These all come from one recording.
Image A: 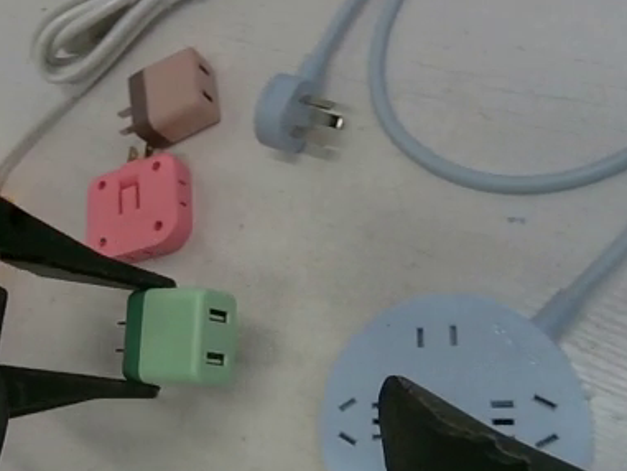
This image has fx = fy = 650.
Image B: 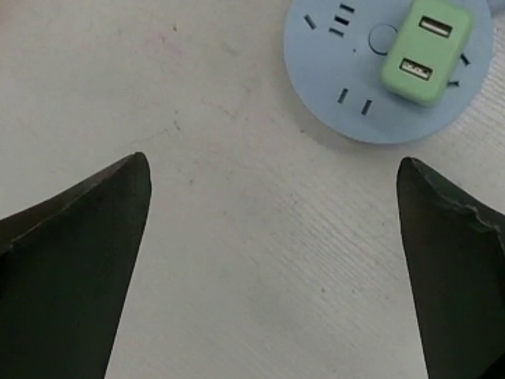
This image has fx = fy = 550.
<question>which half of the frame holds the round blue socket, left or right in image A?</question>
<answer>Right.</answer>
